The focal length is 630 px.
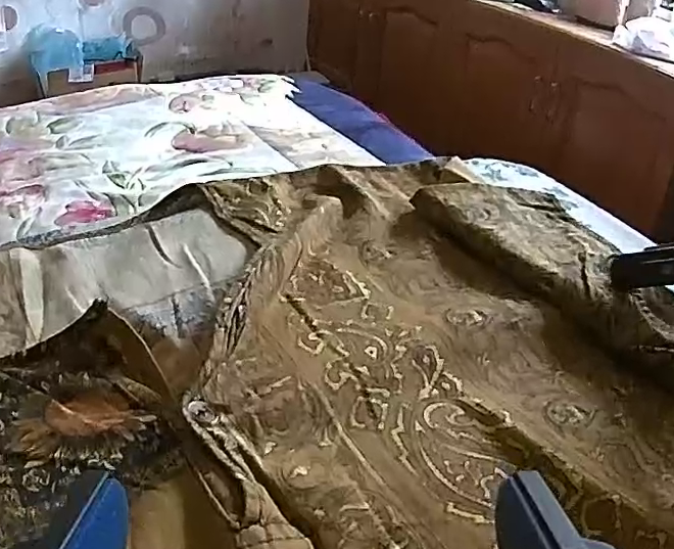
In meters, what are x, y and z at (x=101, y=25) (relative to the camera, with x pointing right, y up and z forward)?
(-0.722, 0.793, 1.781)

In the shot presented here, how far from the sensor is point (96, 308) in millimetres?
249

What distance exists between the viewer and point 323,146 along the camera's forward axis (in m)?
1.161

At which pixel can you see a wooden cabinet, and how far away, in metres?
[531,89], 1.517 metres

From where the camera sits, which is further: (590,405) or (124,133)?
(124,133)

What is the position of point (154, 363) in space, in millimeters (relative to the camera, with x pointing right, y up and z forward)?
(-73, -35, 246)

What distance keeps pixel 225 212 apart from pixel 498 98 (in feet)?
4.616

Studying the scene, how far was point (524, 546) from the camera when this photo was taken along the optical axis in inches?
3.62

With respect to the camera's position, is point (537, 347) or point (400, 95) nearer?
point (537, 347)

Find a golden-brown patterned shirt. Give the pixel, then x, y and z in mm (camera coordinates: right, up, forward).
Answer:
(347, 396), at (4, -48, 251)

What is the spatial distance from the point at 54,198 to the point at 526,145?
3.813 feet

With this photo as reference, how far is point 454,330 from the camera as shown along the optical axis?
296mm

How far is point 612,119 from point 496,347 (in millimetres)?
1275

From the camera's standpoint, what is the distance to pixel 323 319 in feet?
0.959

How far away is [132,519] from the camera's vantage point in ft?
0.610

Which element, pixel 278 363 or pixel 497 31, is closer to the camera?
pixel 278 363

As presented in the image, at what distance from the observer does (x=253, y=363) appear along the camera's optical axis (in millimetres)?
258

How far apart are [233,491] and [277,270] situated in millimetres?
138

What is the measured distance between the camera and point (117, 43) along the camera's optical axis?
5.776 feet
